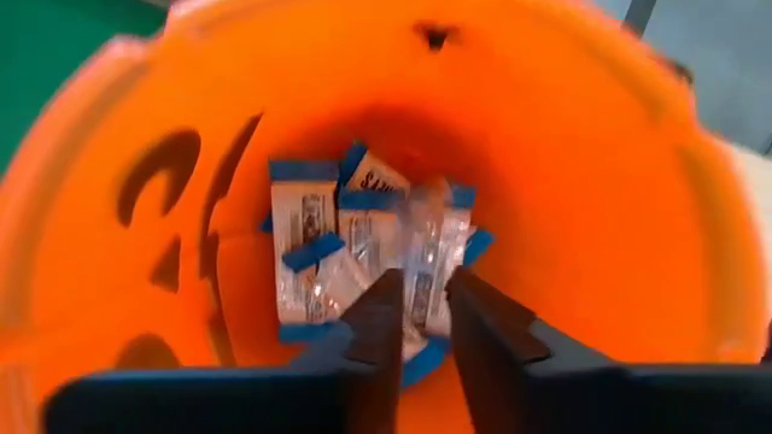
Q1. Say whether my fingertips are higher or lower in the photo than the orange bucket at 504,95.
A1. lower

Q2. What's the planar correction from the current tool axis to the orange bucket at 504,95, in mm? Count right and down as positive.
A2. 24, -48

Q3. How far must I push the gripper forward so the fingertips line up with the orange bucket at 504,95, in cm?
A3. 3.0

